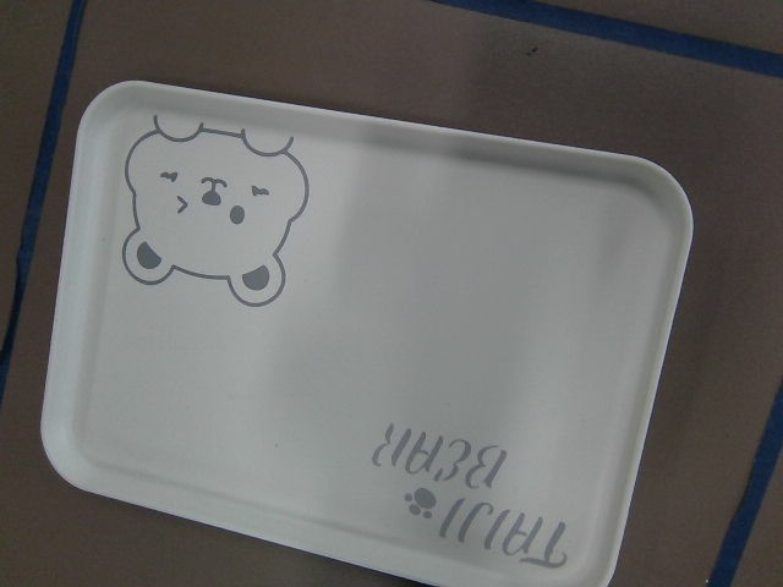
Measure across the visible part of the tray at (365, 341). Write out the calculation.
Real size ≈ 31.1 cm
Edge pixels: (58, 297), (655, 389)
Apparent size = √((655 − 58)² + (389 − 297)²) = 604 px
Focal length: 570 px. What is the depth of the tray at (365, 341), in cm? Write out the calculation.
Distance from the camera = focal length × real size / apparent size = 570 × 31.1 / 604 = 29.3 cm
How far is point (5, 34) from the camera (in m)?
0.312
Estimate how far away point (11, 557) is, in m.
0.331
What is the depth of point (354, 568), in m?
0.298
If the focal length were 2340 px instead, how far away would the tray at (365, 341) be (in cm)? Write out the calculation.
Distance from the camera = focal length × real size / apparent size = 2340 × 31.1 / 604 = 120.5 cm
